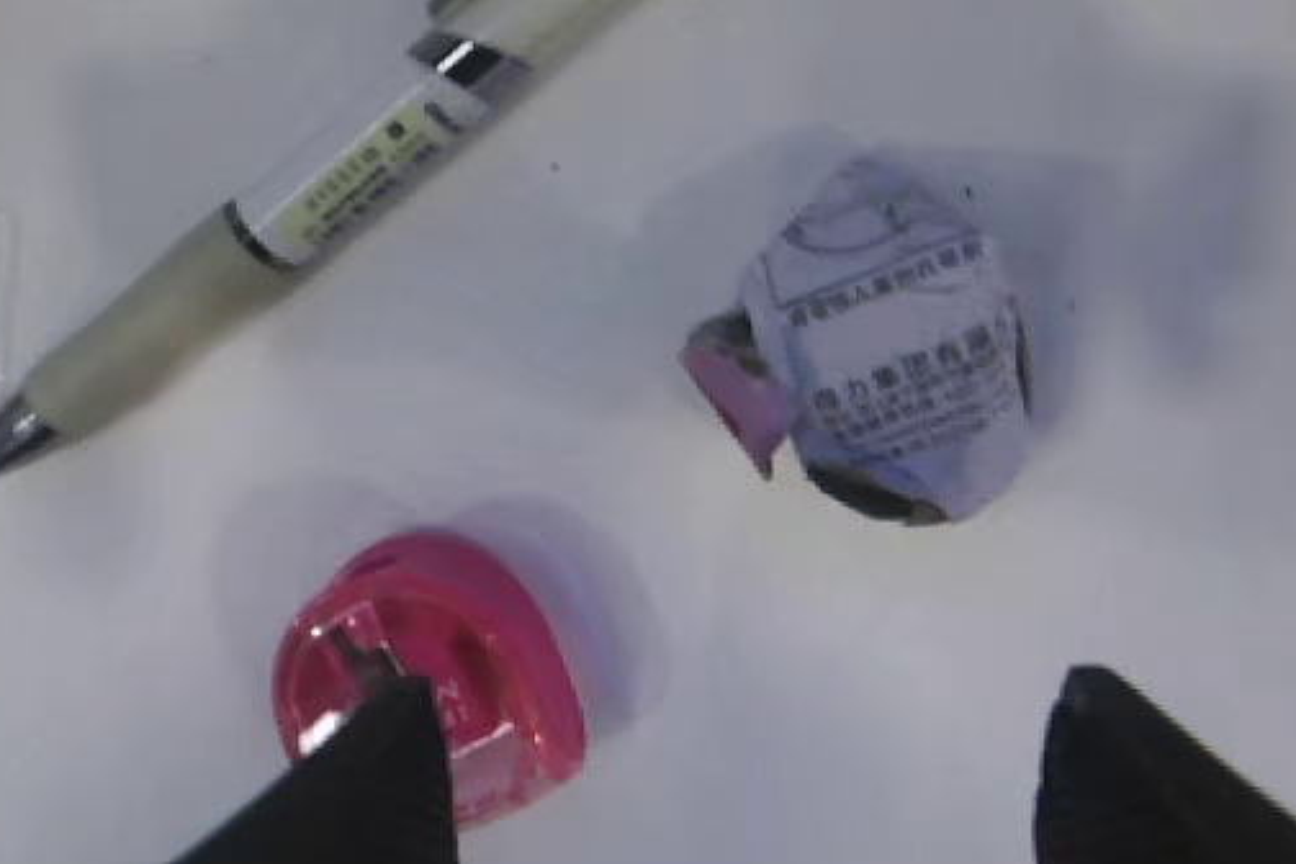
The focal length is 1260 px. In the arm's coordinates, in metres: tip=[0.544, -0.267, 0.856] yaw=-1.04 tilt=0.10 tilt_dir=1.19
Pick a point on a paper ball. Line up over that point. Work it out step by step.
Paper ball: pixel (896, 379)
Spot straight below the gripper: (757, 478)
Error right in the picture ≈ 0.017 m
Error up in the picture ≈ 0.021 m
Picture right, in the arm's axes = (cos(yaw), sin(yaw)) = (cos(-1.04), sin(-1.04)) = (0.506, -0.862)
Picture up, in the arm's axes = (-sin(yaw), cos(yaw)) = (0.862, 0.506)
Move = error right × picture right + error up × picture up = 0.017 × (0.506, -0.862) + 0.021 × (0.862, 0.506) = (0.027, -0.004) m
New position = tip + move = (0.544, -0.267) + (0.027, -0.004) = (0.571, -0.271) m
Length of the move = √(0.027² + (-0.004)²) = 0.027 m
Lined up before moving (within 0.02 m)? 0.027 ≥ 0.02, so no
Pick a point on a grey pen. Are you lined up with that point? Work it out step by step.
Grey pen: pixel (312, 212)
Spot straight below the gripper: (757, 478)
Error right in the picture ≈ -0.057 m
Error up in the picture ≈ 0.038 m
Picture right, in the arm's axes = (cos(yaw), sin(yaw)) = (cos(-1.04), sin(-1.04)) = (0.506, -0.862)
Picture up, in the arm's axes = (-sin(yaw), cos(yaw)) = (0.862, 0.506)
Move = error right × picture right + error up × picture up = -0.057 × (0.506, -0.862) + 0.038 × (0.862, 0.506) = (0.004, 0.068) m
New position = tip + move = (0.544, -0.267) + (0.004, 0.068) = (0.548, -0.199) m
Length of the move = √(0.004² + 0.068²) = 0.068 m
Lined up (within 0.02 m)? 0.068 ≥ 0.02, so no
